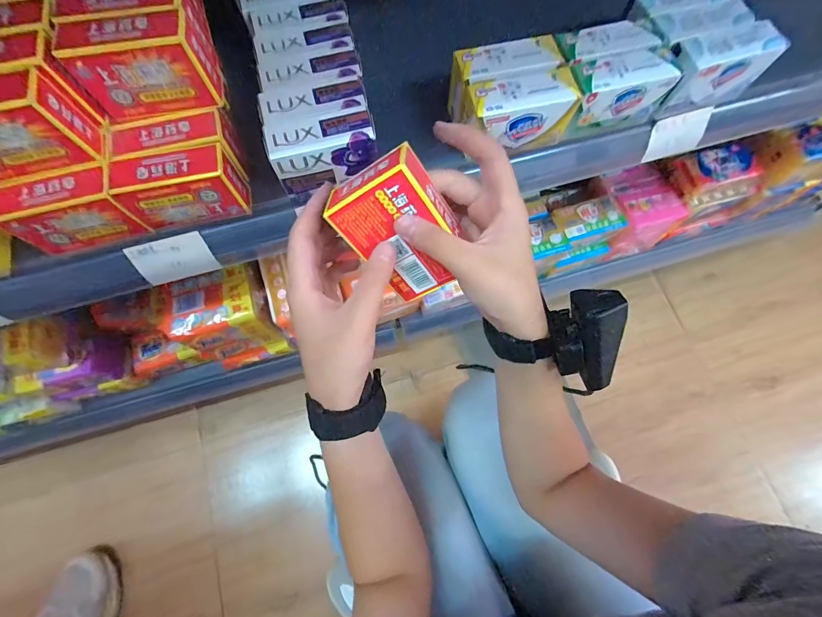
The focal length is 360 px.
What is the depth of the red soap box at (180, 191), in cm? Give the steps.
Endpoints: (112, 198), (246, 173)
Real size ~ 12.0 cm
Size in pixels = sqrt((246 - 112)**2 + (198 - 173)**2) = 136 px
Depth = focal length * real size / size in pixels = 360 * 12.0 / 136 = 31.8 cm
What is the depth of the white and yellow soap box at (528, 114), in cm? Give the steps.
Endpoints: (461, 119), (581, 97)
Real size ~ 11.5 cm
Size in pixels = sqrt((581 - 461)**2 + (119 - 97)**2) = 122 px
Depth = focal length * real size / size in pixels = 360 * 11.5 / 122 = 33.9 cm
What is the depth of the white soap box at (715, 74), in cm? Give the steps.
Endpoints: (657, 116), (788, 41)
Real size ~ 15.1 cm
Size in pixels = sqrt((788 - 657)**2 + (116 - 41)**2) = 151 px
Depth = focal length * real size / size in pixels = 360 * 15.1 / 151 = 36.0 cm
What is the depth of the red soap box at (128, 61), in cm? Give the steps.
Endpoints: (65, 70), (214, 46)
Real size ~ 12.0 cm
Size in pixels = sqrt((214 - 65)**2 + (70 - 46)**2) = 151 px
Depth = focal length * real size / size in pixels = 360 * 12.0 / 151 = 28.6 cm
